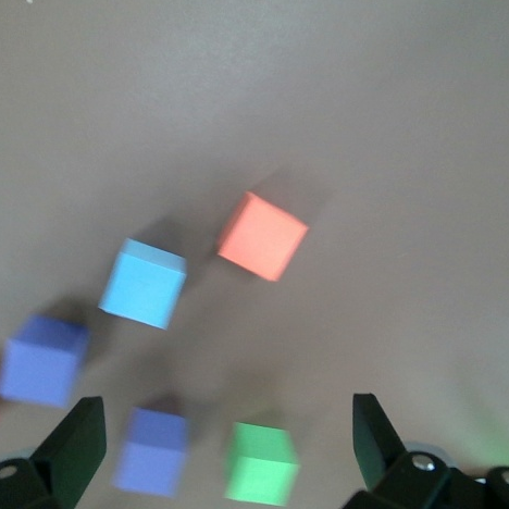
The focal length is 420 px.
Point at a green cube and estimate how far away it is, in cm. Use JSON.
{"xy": [262, 463], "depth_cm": 47.1}
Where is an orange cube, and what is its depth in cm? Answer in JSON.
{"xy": [264, 237], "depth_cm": 40.0}
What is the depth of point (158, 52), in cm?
39.4
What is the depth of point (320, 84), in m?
0.425
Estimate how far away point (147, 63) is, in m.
0.395
